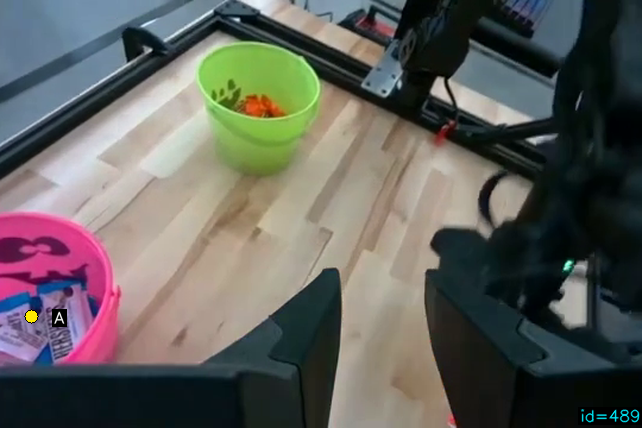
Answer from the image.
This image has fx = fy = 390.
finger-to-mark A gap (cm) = 37.6
